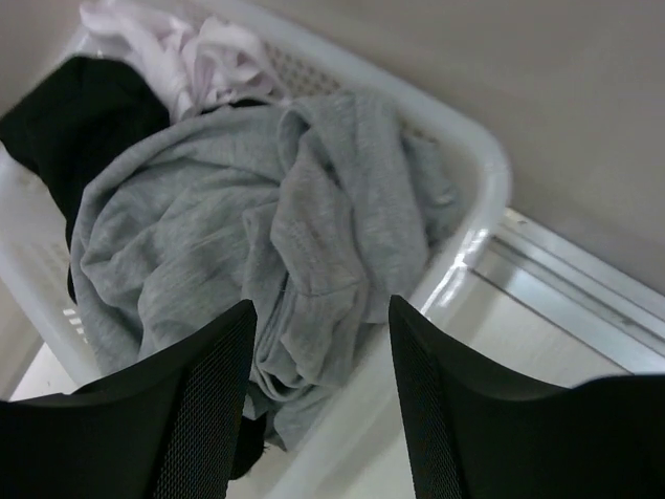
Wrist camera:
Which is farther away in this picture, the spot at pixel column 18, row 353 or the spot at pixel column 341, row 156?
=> the spot at pixel column 18, row 353
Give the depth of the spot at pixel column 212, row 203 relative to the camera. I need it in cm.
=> 22.0 centimeters
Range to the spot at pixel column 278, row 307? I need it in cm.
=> 19.9 centimeters
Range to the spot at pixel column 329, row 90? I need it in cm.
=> 25.3 centimeters
